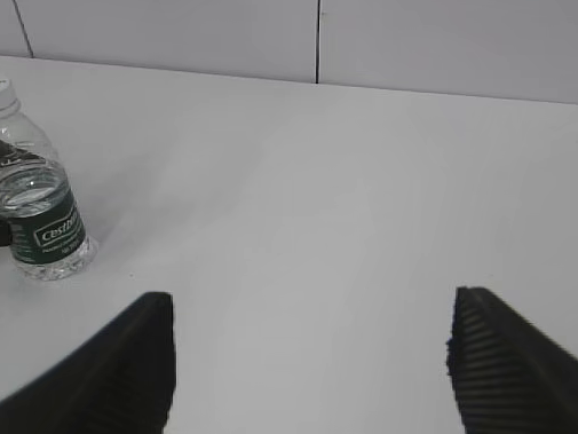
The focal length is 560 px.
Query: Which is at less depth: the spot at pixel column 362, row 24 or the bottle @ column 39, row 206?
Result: the bottle @ column 39, row 206
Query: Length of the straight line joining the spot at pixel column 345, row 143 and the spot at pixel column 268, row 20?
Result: It's about 0.194 meters.
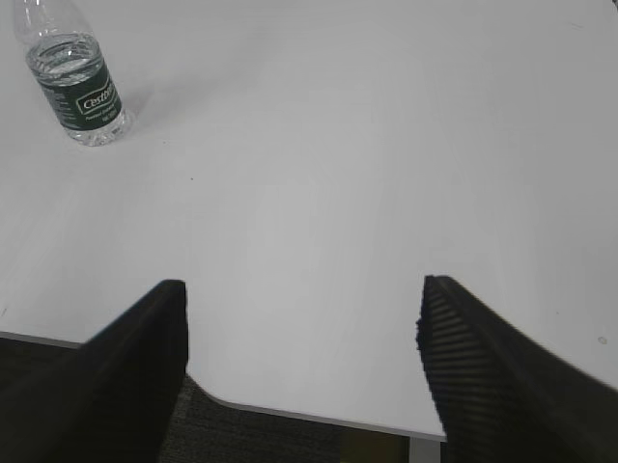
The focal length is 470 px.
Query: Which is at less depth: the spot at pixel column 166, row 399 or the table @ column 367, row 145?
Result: the spot at pixel column 166, row 399
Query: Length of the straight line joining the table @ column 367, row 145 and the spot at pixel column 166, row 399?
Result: It's about 0.397 meters.
